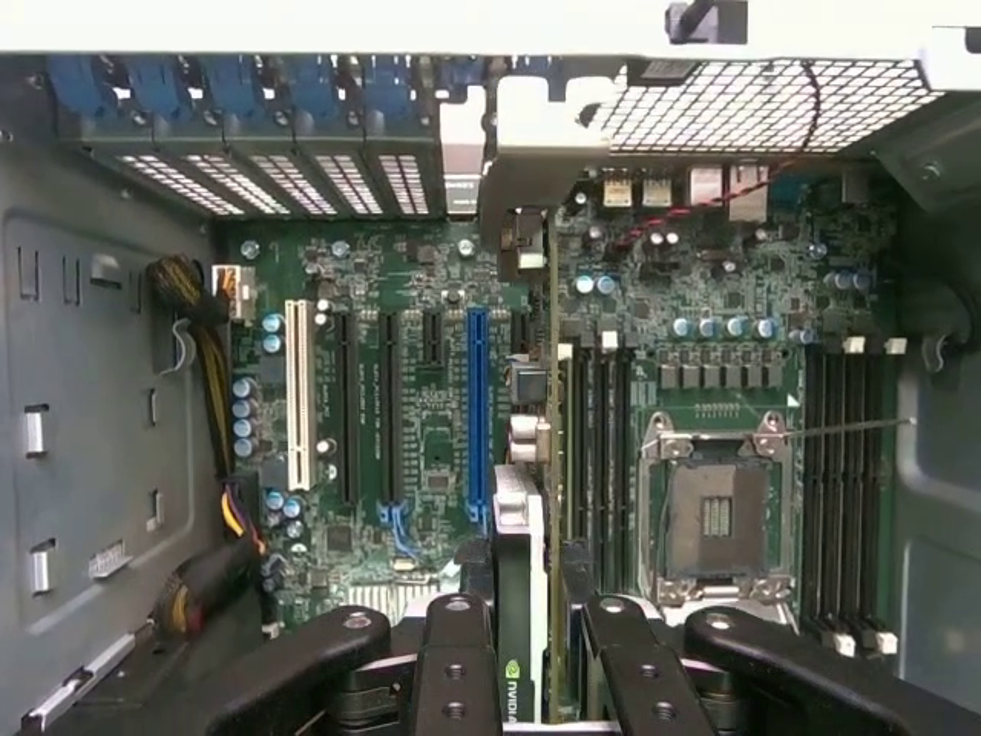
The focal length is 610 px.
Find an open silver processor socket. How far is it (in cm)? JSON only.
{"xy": [718, 512], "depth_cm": 29.3}
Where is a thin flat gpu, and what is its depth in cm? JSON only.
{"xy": [518, 614], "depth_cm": 13.1}
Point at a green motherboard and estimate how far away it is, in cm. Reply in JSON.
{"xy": [414, 459], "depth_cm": 28.6}
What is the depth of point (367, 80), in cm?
15.9
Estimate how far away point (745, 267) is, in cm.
28.9
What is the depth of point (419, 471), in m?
0.286
